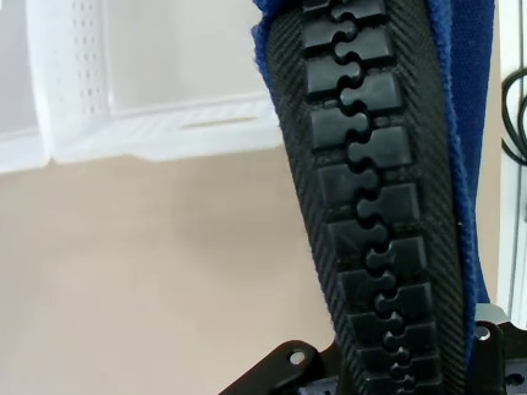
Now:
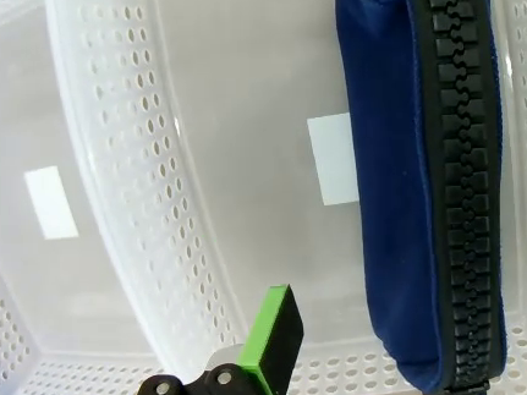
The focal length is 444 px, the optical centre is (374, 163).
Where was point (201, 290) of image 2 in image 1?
[83, 24]
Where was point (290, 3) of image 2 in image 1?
out of view
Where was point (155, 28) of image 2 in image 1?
out of view
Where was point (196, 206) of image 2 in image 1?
out of view
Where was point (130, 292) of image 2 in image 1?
out of view
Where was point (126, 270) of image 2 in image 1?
out of view
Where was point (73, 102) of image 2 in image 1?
out of view
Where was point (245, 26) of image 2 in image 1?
out of view
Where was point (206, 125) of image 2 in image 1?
out of view
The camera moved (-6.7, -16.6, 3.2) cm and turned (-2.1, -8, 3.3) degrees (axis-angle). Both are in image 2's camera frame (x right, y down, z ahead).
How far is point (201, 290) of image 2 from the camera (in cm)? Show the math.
Same point in image 1: (83, 24)
Lens distortion: too large to triangulate
Estimated depth ≈ 23.6 cm
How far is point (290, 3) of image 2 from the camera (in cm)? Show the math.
Same point in image 1: out of view, so can't triangulate
Estimated depth ≈ 21.6 cm
